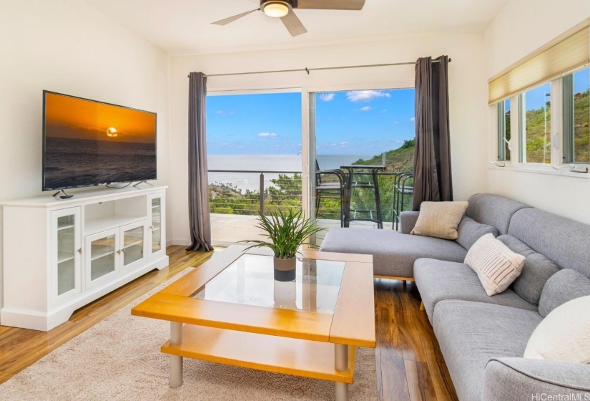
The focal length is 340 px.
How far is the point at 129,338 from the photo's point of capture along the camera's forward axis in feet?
7.44

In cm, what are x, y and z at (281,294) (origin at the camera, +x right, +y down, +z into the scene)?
(-8, 54, 196)

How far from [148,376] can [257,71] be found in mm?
3623

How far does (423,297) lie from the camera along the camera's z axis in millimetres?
2314

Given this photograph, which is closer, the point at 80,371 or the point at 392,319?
the point at 80,371

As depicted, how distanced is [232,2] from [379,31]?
166cm

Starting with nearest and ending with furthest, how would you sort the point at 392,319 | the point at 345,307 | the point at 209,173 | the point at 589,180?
the point at 345,307 < the point at 589,180 < the point at 392,319 < the point at 209,173

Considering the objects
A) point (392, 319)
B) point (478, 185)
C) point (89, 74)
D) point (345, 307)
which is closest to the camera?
point (345, 307)

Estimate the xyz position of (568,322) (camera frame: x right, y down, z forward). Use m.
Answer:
(0.94, 0.42, 1.18)

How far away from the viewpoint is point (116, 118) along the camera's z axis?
3.26 m

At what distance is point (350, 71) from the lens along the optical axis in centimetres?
411

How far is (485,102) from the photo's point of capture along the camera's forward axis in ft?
12.6

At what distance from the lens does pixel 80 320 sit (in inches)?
100

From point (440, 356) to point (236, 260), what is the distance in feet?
4.84

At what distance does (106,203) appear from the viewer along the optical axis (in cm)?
355

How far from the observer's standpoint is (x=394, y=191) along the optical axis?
13.7 feet

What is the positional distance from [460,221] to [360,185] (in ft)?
4.29

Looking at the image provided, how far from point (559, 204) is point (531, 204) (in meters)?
0.43

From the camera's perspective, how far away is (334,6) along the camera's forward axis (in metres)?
2.55

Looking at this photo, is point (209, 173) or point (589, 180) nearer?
point (589, 180)

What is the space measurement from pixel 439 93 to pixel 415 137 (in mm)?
534

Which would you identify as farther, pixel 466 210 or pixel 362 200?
pixel 362 200

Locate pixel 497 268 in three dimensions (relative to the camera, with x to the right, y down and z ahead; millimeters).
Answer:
(1212, 405, 2043)
